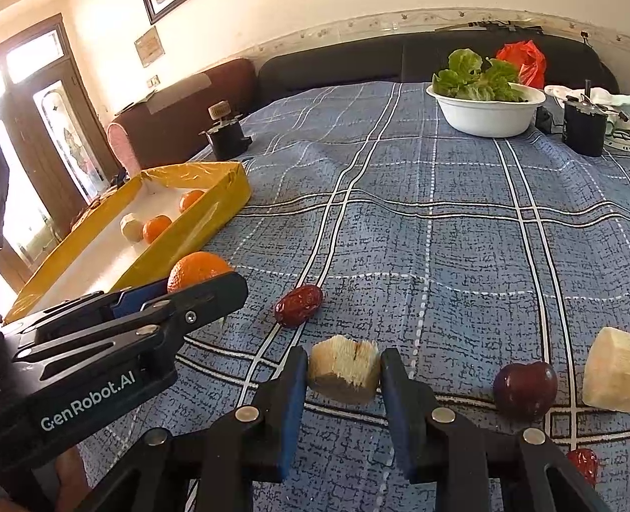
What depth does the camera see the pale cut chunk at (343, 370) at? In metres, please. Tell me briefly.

Roughly 0.104 meters from the viewpoint.

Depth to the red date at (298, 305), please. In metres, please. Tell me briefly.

The depth is 0.174 meters.

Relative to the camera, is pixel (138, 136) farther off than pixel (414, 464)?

Yes.

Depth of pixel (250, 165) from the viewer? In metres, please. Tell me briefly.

The camera is 0.402 meters from pixel (250, 165).

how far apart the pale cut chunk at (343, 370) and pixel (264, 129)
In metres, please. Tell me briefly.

Looks like 0.512 meters.

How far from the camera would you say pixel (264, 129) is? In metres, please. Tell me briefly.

Depth: 0.525 meters.

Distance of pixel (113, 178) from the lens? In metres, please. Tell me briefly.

About 2.448 meters from the camera.

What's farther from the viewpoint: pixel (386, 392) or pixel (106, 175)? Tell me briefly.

I'd go with pixel (106, 175).

